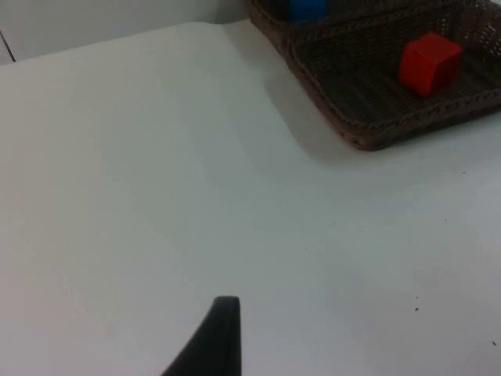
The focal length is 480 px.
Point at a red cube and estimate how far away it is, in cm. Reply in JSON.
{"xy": [430, 63], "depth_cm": 55.5}
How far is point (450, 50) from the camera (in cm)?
56.4
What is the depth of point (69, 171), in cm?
55.2
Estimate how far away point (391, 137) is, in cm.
51.7
